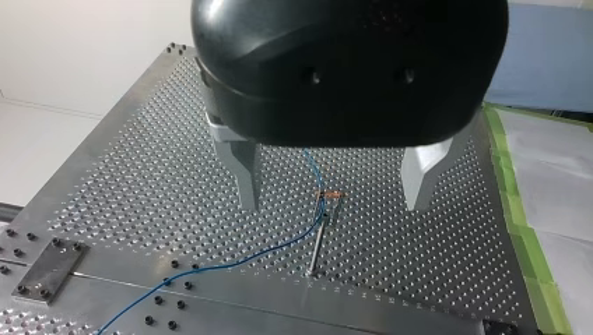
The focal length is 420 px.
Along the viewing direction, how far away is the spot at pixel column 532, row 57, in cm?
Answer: The spot at pixel column 532, row 57 sits about 110.2 cm away.
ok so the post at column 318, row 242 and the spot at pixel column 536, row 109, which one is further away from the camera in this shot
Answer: It would be the spot at pixel column 536, row 109.
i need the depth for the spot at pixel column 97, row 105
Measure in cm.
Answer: It's roughly 186.3 cm from the lens.
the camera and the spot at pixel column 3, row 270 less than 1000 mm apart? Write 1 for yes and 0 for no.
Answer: 1
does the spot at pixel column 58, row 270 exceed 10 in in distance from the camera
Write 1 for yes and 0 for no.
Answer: 1
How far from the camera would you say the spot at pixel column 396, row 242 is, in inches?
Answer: Close to 27.5 in.
